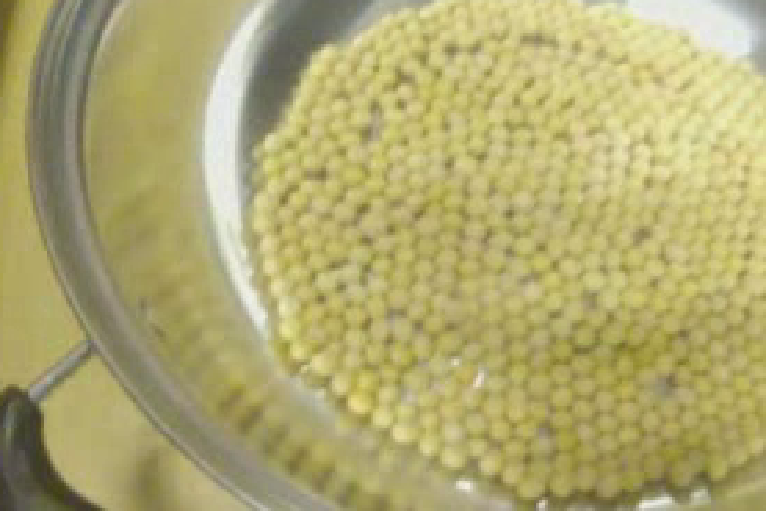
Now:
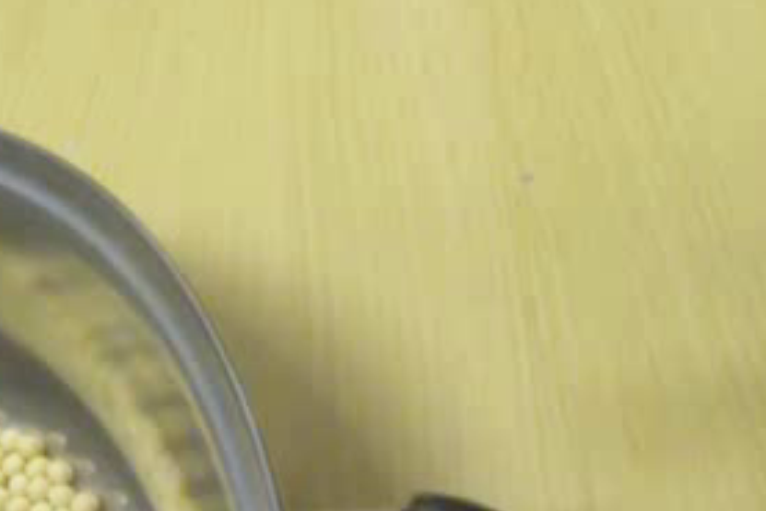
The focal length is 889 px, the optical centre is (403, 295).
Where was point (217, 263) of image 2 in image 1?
out of view
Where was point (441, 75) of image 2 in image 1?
out of view
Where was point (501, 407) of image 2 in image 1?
out of view
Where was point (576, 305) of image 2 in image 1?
out of view
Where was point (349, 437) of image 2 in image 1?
out of view
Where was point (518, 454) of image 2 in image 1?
out of view
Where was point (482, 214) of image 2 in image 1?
out of view
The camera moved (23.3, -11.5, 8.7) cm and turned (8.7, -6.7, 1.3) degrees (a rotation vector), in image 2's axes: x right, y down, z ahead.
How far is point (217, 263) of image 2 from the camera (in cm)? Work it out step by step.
Match in image 1: out of view, so can't triangulate
Depth by eye ≈ 25.5 cm
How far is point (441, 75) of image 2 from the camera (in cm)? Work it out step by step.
Match in image 1: out of view, so can't triangulate
Depth by eye ≈ 29.6 cm
